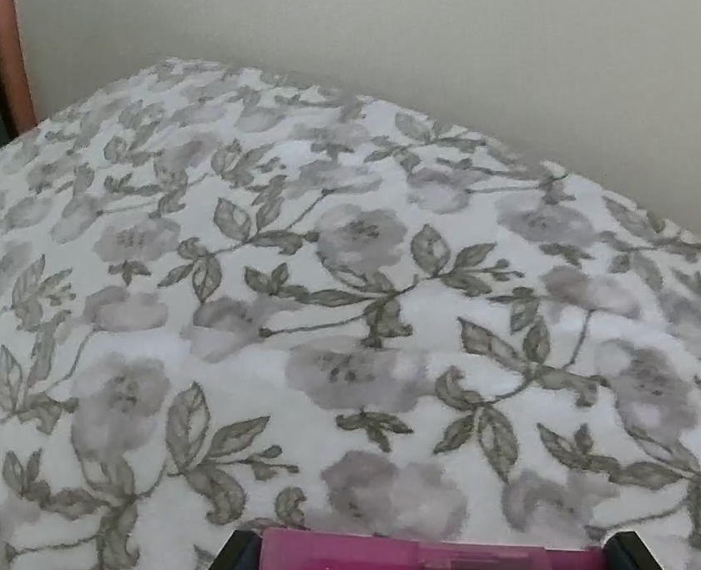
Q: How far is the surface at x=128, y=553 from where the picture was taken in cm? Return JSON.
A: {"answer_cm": 20.2}
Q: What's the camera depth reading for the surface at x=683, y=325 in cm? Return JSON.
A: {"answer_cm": 29.4}
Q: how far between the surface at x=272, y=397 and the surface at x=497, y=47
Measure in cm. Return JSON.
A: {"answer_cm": 38.5}
